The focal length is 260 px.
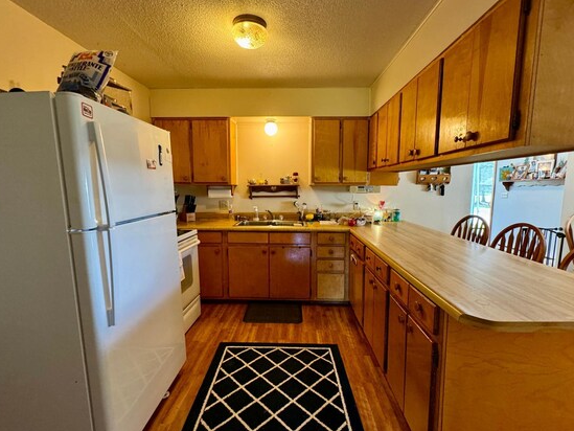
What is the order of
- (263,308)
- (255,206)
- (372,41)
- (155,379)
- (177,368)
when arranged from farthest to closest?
1. (255,206)
2. (263,308)
3. (372,41)
4. (177,368)
5. (155,379)

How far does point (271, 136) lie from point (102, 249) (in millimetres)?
2704

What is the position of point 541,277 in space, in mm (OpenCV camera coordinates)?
(1316, 323, 1324)

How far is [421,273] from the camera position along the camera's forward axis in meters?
1.35

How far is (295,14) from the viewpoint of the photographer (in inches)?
71.9

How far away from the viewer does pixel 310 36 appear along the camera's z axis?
2.10 meters

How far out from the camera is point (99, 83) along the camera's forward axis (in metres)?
1.25

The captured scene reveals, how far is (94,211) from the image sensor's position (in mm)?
1091

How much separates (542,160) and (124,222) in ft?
19.3

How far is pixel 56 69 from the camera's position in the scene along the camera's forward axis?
2094 millimetres

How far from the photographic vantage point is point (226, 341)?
232 cm

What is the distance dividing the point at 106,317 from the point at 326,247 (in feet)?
7.11

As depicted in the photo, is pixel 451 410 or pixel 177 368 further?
pixel 177 368

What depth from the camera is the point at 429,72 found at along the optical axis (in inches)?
70.6

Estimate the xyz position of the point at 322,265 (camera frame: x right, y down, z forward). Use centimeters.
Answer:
(41, 57, 294)

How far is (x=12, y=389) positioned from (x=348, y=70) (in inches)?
132

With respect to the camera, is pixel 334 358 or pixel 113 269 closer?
pixel 113 269

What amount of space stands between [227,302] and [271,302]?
0.53 m

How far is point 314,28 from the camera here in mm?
1994

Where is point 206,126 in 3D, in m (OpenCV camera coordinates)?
(-0.97, -1.08, 3.16)

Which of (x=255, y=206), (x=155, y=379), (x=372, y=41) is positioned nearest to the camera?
(x=155, y=379)

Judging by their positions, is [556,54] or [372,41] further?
[372,41]

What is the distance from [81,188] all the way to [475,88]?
6.26ft
